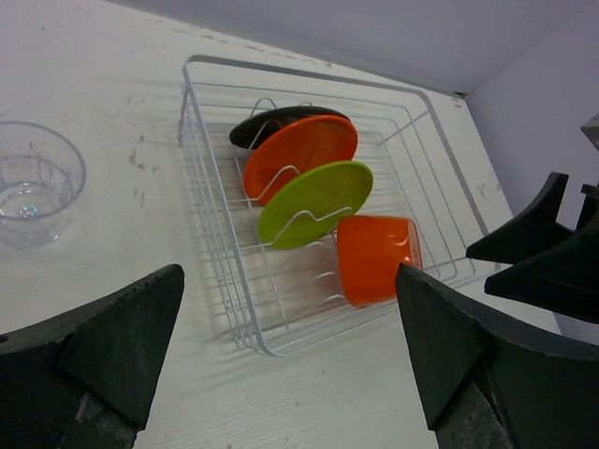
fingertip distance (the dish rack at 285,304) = 12.0 inches.
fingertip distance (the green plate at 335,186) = 10.5 inches.
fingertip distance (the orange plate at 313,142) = 11.7 inches.
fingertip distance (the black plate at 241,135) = 12.0 inches.
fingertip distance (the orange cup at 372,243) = 10.1 inches.
